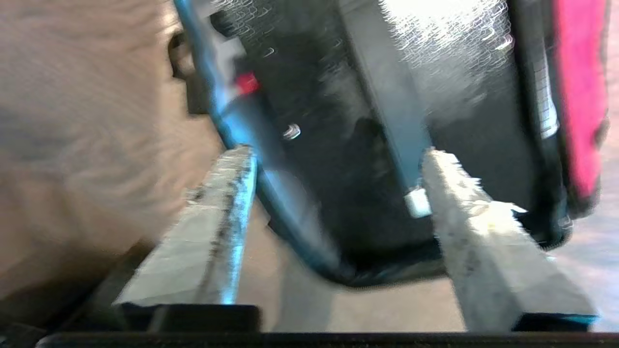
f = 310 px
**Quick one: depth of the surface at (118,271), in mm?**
It's 393 millimeters away.

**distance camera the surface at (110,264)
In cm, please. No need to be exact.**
It's about 49 centimeters away.

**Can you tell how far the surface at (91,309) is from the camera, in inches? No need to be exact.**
It's 14 inches away.

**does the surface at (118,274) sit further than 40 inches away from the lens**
No

